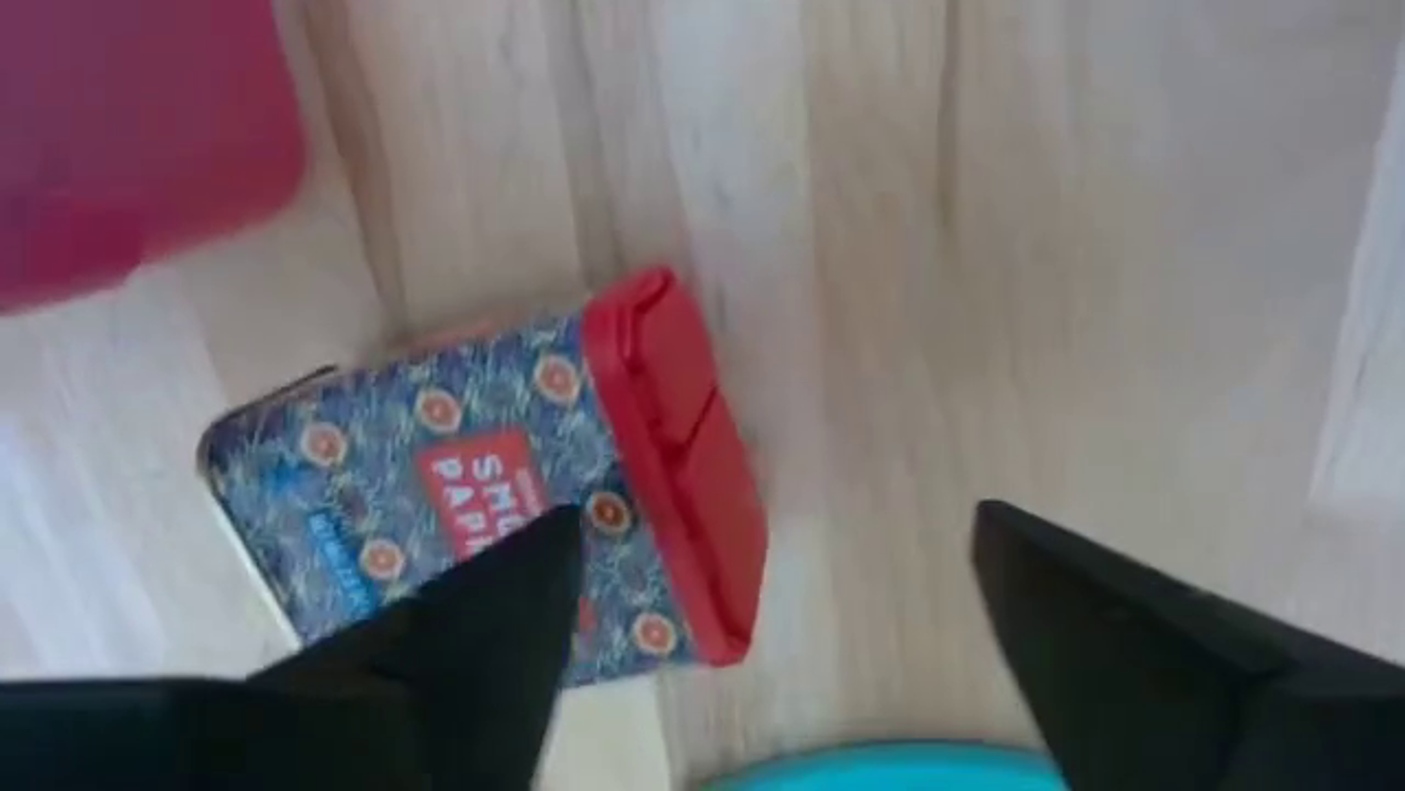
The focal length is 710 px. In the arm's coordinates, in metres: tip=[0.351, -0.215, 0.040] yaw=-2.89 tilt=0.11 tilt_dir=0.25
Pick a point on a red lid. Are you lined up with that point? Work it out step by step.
Red lid: at (683, 473)
Going straight down, the gripper lands at: (779, 421)
Offset right in the picture ≈ -0.014 m
Offset up in the picture ≈ 0.007 m, ignoring height (the point only appears below the landing spot because of the viewpoint)
Picture right, in the arm's axes = (cos(yaw), sin(yaw)) = (cos(-2.89), sin(-2.89)) = (-0.969, -0.249)
Picture up, in the arm's axes = (-sin(yaw), cos(yaw)) = (0.249, -0.969)
Move = offset right × picture right + offset up × picture up = -0.014 × (-0.969, -0.249) + 0.007 × (0.249, -0.969) = (0.015, -0.003) m
New position = tip + move = (0.351, -0.215) + (0.015, -0.003) = (0.366, -0.218) m
Distance to move = √(0.015² + (-0.003)²) = 0.015 m
Lined up (within 0.02 m)? 0.015 < 0.02, so yes
